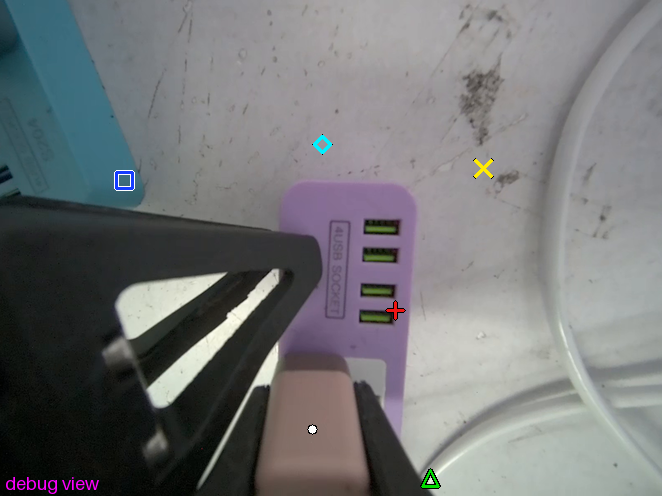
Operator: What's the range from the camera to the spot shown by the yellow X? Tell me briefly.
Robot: 12.5 cm.
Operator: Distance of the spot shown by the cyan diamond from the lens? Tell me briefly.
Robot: 12.4 cm, roughly.
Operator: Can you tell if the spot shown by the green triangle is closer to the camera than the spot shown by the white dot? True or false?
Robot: false
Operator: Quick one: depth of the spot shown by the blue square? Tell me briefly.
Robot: Maybe 11.9 cm.
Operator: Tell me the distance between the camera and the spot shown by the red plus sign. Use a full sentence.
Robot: The spot shown by the red plus sign sits about 10.3 cm away.
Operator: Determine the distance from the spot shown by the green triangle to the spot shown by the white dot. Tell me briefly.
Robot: About 12.2 cm.
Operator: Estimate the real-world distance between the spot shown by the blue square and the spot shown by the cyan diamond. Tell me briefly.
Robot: The distance is about 9.1 cm.
